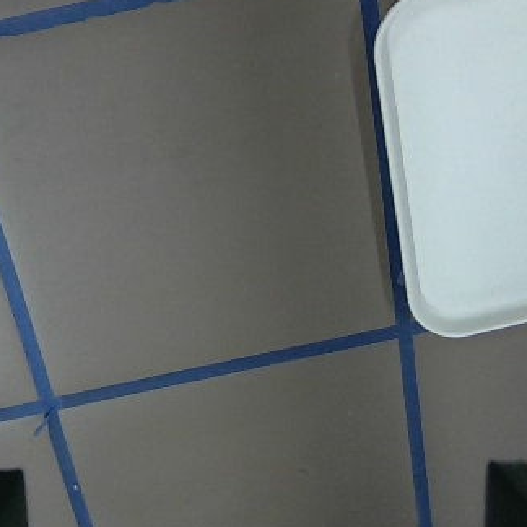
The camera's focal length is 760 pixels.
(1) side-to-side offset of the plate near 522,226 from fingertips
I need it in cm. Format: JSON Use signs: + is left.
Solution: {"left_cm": -19.1}
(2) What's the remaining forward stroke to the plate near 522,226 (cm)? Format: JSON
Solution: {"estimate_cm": 31.5}
